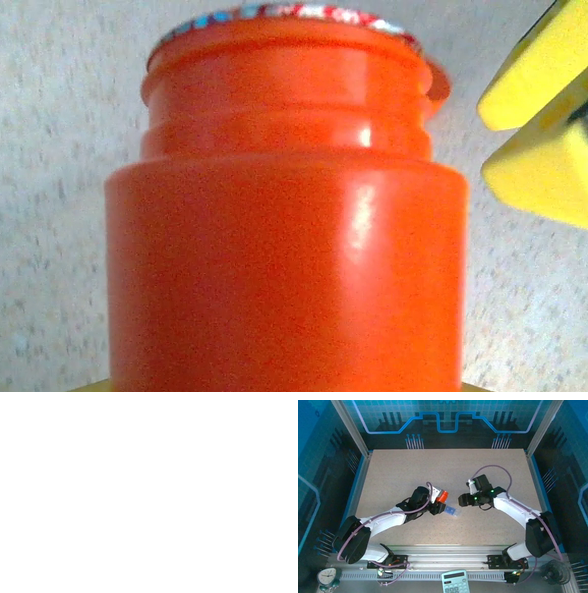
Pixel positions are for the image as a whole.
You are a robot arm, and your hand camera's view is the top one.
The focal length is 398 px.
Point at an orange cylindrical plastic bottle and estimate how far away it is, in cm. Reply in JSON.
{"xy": [284, 286], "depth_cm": 4.8}
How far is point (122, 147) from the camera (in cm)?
23.3
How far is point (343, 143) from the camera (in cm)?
4.9
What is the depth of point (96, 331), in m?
0.189
